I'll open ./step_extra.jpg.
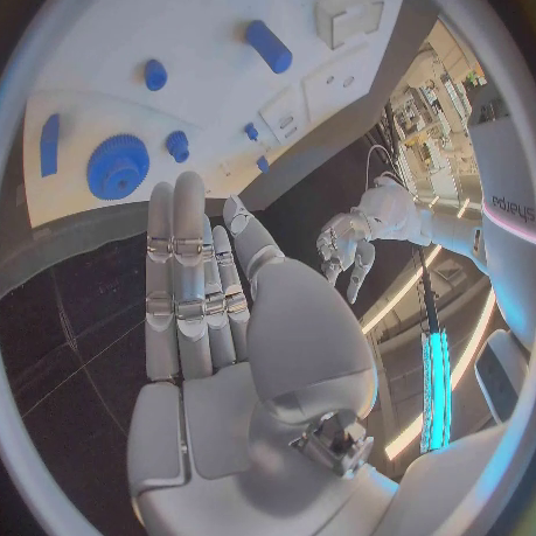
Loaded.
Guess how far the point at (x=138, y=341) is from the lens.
51.9 cm
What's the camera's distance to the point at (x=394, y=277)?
123.1 cm
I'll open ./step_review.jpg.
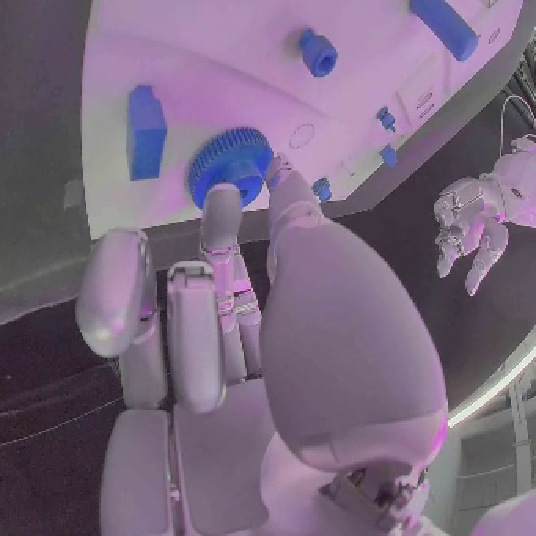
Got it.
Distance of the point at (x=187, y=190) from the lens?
13.7 cm
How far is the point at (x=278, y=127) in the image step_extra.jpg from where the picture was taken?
21.1 cm
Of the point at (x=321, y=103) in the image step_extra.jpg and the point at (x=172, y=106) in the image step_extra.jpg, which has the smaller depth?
The point at (x=172, y=106) in the image step_extra.jpg
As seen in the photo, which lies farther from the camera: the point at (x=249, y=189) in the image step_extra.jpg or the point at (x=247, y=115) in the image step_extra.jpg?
The point at (x=249, y=189) in the image step_extra.jpg
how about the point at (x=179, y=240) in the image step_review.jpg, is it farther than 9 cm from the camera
Yes
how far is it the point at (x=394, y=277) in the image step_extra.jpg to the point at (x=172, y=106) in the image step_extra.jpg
173.3 cm
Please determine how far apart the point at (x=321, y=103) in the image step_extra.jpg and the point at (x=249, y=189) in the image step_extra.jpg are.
26.4 cm
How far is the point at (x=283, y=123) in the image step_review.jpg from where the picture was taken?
13.0 cm
